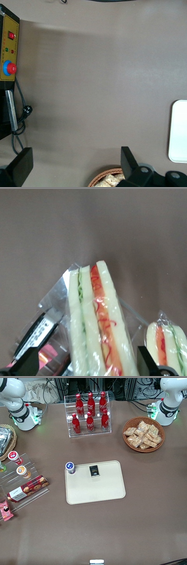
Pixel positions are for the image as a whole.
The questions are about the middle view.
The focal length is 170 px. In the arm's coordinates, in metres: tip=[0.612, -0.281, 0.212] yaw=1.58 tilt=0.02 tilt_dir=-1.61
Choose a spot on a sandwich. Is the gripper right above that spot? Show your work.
Sandwich: pixel (100, 336)
Where the gripper would land: (89, 348)
Error right in the picture ≈ 0.010 m
Error up in the picture ≈ 0.013 m
Picture right, in the arm's axes = (cos(yaw), sin(yaw)) = (cos(1.58), sin(1.58)) = (-0.009, 1.000)
Picture up, in the arm's axes = (-sin(yaw), cos(yaw)) = (-1.000, -0.009)
Move = error right × picture right + error up × picture up = 0.010 × (-0.009, 1.000) + 0.013 × (-1.000, -0.009) = (-0.013, 0.010) m
New position = tip + move = (0.612, -0.281) + (-0.013, 0.010) = (0.599, -0.271) m
Length of the move = √((-0.013)² + 0.010²) = 0.016 m
Lined up (within 0.02 m)? 0.016 < 0.02, so yes
